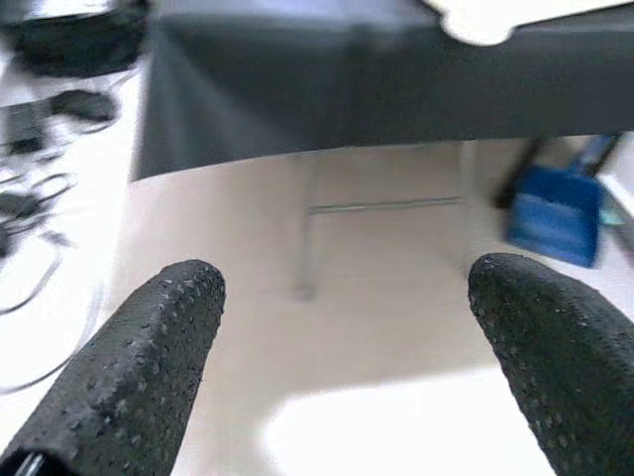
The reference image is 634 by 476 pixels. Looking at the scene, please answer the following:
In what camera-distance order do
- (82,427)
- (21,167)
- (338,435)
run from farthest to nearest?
(21,167) → (338,435) → (82,427)

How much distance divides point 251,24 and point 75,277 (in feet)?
2.727

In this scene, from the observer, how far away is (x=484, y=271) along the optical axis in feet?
0.315

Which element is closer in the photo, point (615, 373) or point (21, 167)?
point (615, 373)

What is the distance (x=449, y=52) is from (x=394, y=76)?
0.187 ft

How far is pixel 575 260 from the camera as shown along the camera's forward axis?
109.8 centimetres

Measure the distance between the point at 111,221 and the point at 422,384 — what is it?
865 mm

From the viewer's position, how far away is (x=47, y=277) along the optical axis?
0.932m

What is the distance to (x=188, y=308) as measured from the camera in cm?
7.9

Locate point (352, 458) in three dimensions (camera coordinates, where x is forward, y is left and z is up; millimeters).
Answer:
(775, -63, -427)

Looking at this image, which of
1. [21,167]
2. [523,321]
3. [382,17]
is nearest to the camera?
[523,321]

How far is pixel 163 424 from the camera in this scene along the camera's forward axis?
6.7cm

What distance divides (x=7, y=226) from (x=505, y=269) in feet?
3.962

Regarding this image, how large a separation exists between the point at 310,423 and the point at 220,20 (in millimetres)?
730

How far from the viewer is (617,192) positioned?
3.865 ft

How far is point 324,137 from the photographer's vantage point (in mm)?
430

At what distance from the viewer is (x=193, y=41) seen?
35.0 cm

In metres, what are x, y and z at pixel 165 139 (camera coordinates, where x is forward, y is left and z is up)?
(0.395, 0.152, 0.099)

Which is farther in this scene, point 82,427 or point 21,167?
point 21,167

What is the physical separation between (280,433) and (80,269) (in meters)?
0.608

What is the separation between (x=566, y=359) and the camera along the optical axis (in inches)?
2.67

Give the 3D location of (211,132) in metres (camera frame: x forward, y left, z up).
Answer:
(0.399, 0.108, 0.106)
